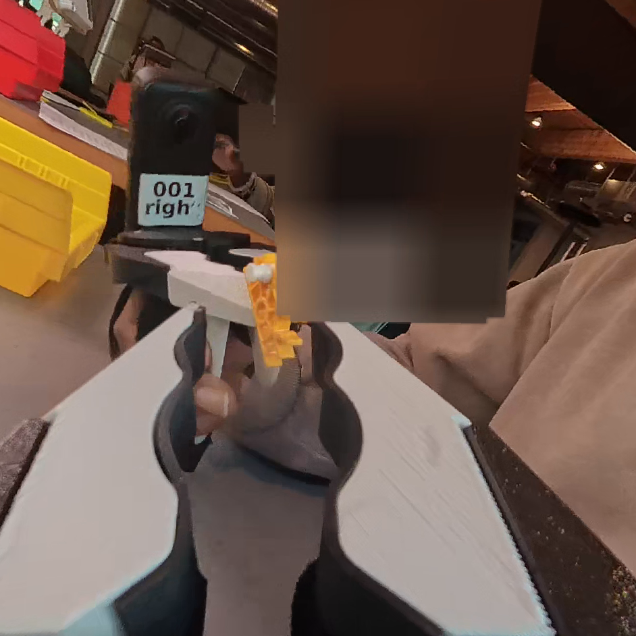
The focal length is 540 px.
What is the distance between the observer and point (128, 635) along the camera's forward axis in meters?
0.061

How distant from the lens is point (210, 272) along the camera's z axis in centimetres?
21.5

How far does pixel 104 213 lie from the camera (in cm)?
61.6

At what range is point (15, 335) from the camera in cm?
38.4

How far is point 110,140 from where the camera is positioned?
2.918 feet

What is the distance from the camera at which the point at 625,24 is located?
13.768 ft

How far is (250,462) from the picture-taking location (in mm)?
397

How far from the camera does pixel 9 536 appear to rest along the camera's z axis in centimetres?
6.8

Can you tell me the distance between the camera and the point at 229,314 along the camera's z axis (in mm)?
203

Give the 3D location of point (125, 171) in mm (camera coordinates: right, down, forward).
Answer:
(-255, -187, 707)

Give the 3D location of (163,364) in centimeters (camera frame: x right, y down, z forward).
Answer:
(-3.2, 1.0, 10.7)
